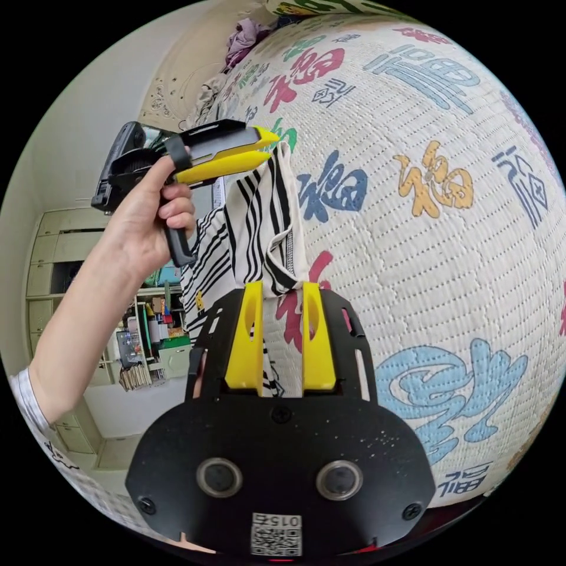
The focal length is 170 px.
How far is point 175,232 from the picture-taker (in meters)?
0.166

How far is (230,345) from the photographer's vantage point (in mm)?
73

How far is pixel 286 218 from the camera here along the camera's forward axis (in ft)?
0.596

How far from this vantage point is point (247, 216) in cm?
24.5

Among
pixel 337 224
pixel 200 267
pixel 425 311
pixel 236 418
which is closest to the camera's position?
pixel 236 418

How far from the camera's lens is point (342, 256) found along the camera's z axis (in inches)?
5.77

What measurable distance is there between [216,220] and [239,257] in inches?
6.34

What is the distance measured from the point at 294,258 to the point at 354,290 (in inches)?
2.82

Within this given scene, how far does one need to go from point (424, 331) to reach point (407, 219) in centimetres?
8.6

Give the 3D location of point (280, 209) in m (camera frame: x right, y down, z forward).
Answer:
(-0.004, -0.093, 0.188)

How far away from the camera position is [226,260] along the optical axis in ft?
1.029

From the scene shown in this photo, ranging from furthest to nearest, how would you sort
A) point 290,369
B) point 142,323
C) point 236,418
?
point 142,323
point 290,369
point 236,418

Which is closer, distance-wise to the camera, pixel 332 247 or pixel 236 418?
pixel 236 418

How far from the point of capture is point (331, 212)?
0.492 ft

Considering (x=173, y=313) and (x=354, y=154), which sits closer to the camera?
(x=354, y=154)

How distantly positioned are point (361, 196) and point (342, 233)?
1.55 inches

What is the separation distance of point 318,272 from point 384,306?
0.072m

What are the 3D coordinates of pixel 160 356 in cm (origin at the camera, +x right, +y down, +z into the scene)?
(-159.9, 88.5, 167.5)

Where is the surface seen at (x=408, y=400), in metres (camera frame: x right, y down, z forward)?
(0.112, 0.101, 0.104)

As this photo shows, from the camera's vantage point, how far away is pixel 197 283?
1.504ft

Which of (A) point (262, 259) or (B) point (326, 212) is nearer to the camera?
(B) point (326, 212)

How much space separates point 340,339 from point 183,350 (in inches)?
95.05

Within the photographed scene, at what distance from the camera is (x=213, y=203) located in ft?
1.242
